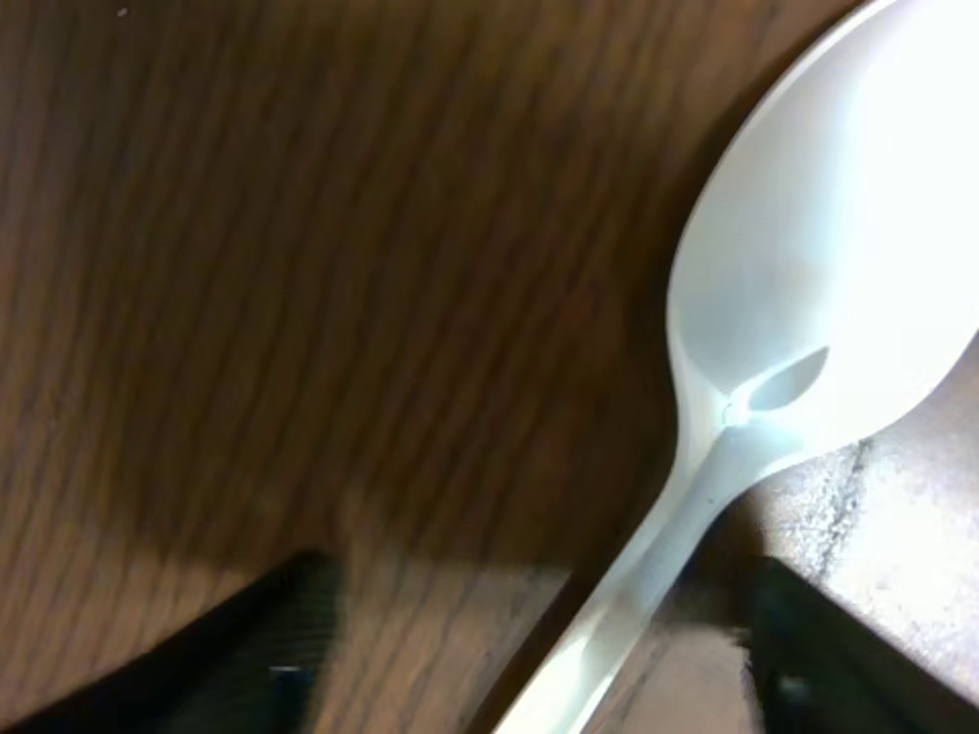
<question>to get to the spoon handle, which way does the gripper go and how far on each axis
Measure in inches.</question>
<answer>0.4 inches right; 0.1 inches down; 0.1 inches back</answer>
